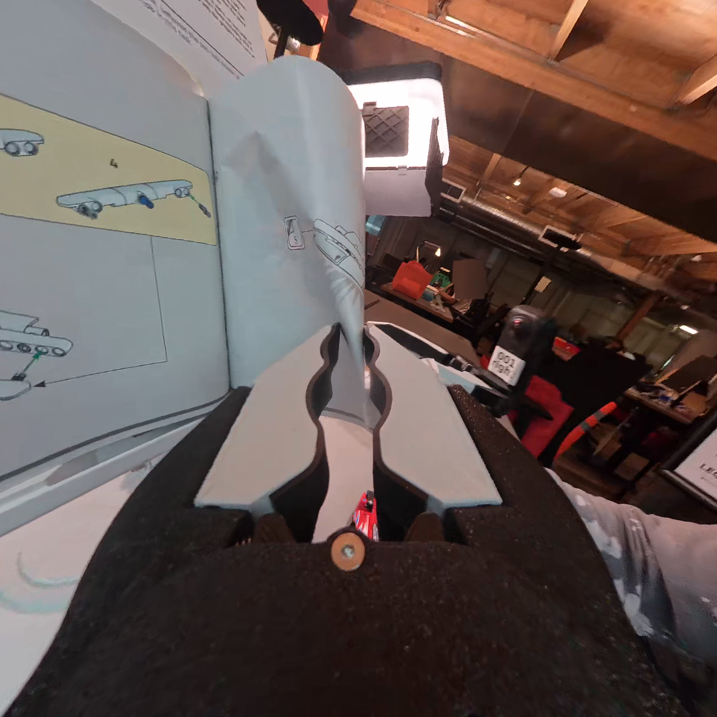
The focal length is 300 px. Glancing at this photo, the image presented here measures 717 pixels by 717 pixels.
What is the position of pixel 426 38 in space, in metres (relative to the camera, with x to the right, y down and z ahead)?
(0.701, -3.308, 3.111)

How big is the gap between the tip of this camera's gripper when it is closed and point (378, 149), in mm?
260

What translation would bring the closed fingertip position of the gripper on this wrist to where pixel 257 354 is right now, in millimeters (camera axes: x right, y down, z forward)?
(-68, 12, 50)

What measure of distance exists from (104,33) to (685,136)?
4.663m

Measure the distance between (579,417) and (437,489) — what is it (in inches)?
55.06

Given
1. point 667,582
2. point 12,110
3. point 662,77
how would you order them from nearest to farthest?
point 12,110 < point 667,582 < point 662,77

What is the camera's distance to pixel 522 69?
3.002 metres

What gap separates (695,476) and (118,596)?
0.921 meters

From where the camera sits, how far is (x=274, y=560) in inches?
1.99

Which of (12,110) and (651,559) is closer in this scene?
(12,110)

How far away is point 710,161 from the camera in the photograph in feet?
9.649

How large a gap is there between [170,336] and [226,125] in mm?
126

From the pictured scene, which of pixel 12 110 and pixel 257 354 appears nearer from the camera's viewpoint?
pixel 12 110

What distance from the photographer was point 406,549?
52 mm

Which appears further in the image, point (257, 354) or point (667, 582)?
point (667, 582)

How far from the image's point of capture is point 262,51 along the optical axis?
25.1 centimetres

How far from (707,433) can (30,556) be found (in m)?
1.007

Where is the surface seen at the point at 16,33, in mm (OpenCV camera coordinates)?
(-123, -117, 108)

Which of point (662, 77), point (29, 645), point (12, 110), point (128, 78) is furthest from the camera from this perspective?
point (662, 77)

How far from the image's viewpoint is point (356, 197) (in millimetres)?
149

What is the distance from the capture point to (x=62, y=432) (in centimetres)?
12.8

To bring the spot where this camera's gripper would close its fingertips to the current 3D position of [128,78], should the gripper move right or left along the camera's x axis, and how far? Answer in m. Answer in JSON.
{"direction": "left", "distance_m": 0.108}

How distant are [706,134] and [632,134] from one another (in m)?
0.560

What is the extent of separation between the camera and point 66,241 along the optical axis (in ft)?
0.410

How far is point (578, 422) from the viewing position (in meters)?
1.163

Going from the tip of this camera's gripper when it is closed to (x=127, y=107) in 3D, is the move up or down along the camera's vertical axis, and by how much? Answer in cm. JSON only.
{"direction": "up", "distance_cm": 10.3}

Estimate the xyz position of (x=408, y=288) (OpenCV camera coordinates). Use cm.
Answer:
(48.0, -67.3, 287.5)
